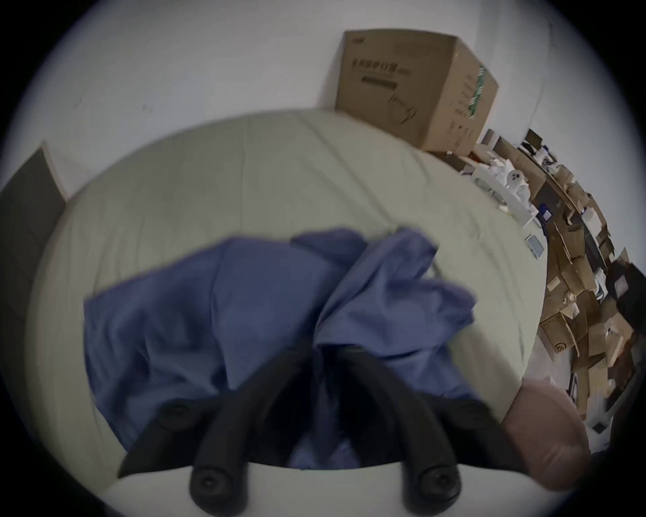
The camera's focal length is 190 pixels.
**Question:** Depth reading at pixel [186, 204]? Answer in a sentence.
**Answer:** Pixel [186, 204] has a depth from the camera of 253 millimeters.

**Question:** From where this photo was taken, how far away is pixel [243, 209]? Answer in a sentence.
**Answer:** From the lens, pixel [243, 209] is about 257 millimeters away.

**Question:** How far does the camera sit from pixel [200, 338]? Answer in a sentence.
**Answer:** Pixel [200, 338] appears at a camera distance of 137 millimeters.

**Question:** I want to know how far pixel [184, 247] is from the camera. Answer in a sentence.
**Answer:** The depth of pixel [184, 247] is 206 millimeters.

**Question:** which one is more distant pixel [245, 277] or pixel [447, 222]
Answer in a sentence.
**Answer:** Checking pixel [245, 277] against pixel [447, 222], the farther from the camera turns out to be pixel [447, 222].

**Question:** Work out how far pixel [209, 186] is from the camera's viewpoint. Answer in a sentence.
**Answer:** Pixel [209, 186] appears at a camera distance of 286 millimeters.

